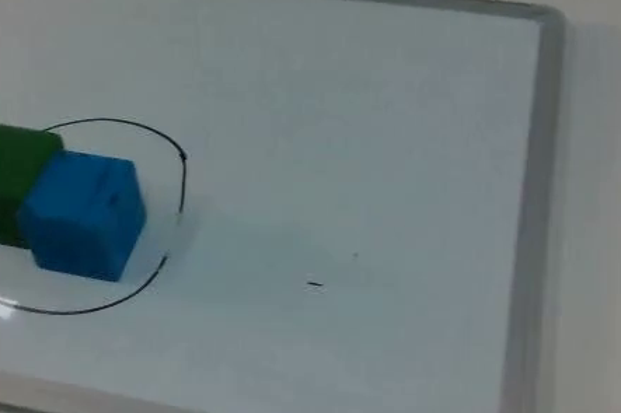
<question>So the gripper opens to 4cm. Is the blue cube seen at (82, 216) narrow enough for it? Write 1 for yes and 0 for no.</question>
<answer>0</answer>
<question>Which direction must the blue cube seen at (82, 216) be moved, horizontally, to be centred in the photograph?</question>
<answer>right</answer>
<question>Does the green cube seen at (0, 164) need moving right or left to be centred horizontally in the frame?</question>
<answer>right</answer>
